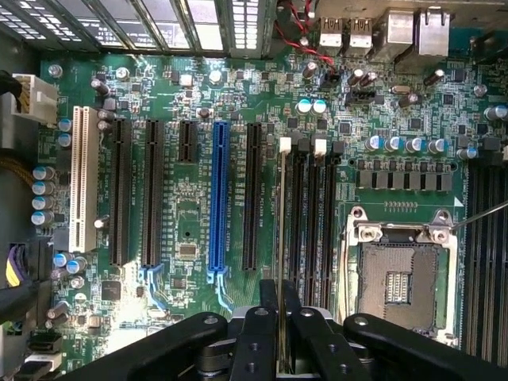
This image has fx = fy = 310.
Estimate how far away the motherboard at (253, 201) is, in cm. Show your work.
Physical size ≈ 27.1 cm
Edge pixels: (36, 215), (466, 188)
Apparent size = √((466 − 36)² + (215 − 188)²) = 431 px
Depth = focal length × physical size / apparent size = 310 × 27.1 / 431 = 19.5 cm
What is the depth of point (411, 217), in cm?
20.1
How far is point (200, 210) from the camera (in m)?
0.199
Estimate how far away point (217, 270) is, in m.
0.188
